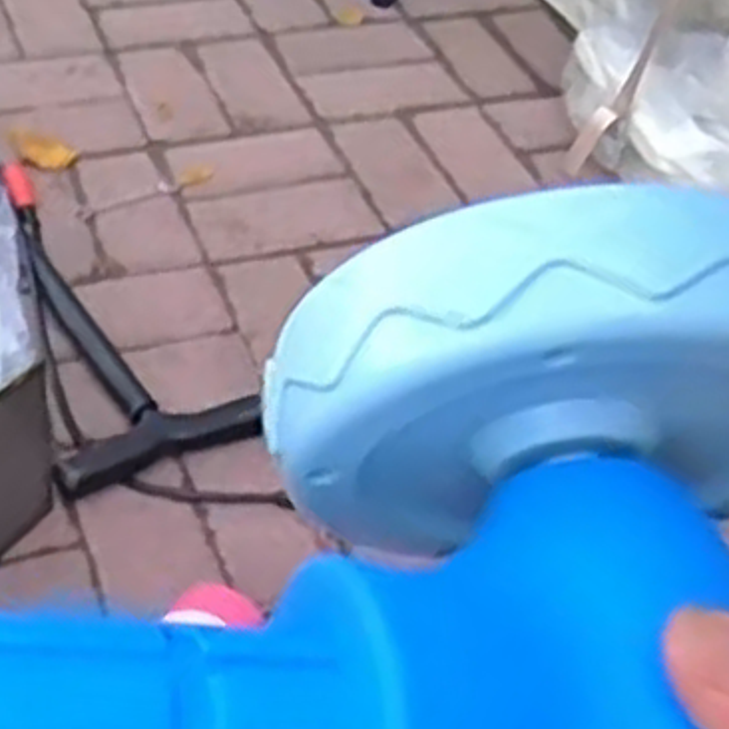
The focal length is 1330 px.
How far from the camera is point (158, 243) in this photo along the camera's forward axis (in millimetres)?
1310

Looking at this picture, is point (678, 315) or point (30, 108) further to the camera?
point (30, 108)

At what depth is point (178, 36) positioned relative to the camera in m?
1.566

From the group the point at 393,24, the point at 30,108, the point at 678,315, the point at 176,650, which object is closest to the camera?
the point at 176,650

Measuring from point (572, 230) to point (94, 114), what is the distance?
1.214m

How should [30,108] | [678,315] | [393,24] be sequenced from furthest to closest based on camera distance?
[393,24]
[30,108]
[678,315]

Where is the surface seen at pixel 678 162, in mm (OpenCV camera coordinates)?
(314, -205, 1375)

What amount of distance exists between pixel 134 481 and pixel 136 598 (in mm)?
104

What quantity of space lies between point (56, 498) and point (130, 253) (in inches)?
12.58

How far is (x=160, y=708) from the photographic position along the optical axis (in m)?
0.246

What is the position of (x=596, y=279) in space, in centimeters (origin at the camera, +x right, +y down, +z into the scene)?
(4.8, -1.8, 28.3)

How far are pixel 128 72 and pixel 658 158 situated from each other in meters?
0.594

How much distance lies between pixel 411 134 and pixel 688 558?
4.101 ft

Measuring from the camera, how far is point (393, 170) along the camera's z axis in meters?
1.458

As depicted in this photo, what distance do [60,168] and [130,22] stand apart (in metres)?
0.307

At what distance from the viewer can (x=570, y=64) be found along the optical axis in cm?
153.3

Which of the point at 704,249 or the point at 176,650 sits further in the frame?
the point at 704,249

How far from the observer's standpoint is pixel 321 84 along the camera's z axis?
5.033 feet

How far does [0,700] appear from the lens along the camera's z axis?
23.5 cm

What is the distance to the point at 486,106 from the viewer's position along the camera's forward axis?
1.563 meters

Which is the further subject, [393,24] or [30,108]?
[393,24]

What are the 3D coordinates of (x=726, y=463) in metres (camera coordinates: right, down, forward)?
(0.090, 0.024, 0.344)

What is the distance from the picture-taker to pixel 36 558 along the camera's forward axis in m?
1.051
